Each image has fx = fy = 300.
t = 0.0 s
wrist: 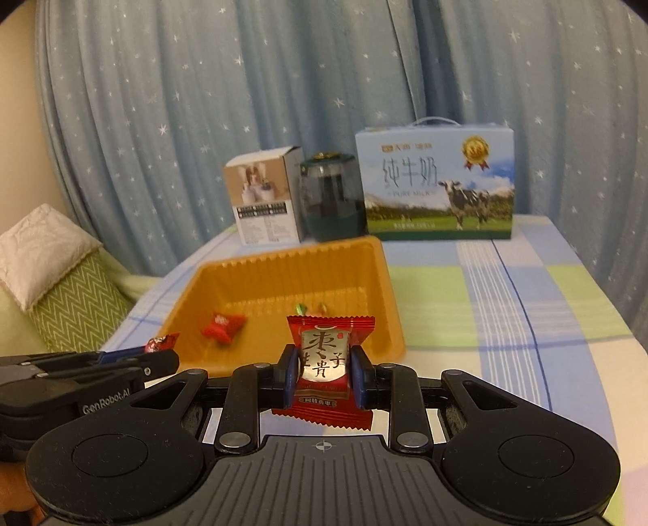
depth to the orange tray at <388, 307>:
11.6 inches.
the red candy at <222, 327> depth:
14.7 inches.
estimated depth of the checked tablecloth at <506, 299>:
14.1 inches.
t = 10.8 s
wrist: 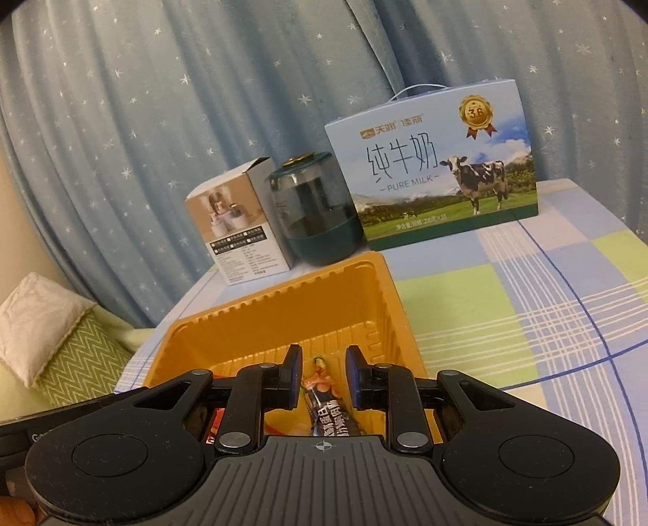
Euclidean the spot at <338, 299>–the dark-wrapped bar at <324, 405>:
4.7 inches.
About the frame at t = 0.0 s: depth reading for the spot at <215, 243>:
27.5 inches.
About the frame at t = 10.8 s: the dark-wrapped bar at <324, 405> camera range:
9.0 inches.
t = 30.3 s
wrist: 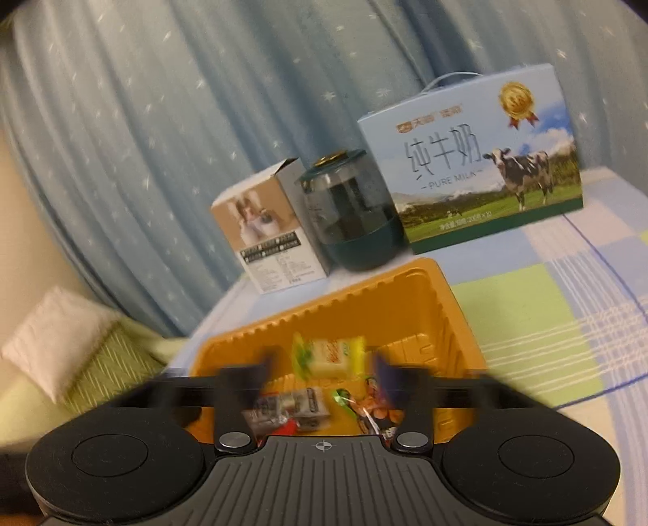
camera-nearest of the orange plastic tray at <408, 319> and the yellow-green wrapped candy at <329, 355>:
The yellow-green wrapped candy.
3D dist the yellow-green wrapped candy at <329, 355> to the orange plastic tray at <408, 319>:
6.3 inches.
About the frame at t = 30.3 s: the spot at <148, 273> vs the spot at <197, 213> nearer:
The spot at <197, 213>.
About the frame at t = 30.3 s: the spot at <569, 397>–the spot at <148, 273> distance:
46.5 inches.
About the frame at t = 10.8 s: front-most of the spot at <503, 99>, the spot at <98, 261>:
The spot at <503, 99>.
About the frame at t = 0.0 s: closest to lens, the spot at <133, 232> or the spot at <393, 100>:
The spot at <393, 100>.
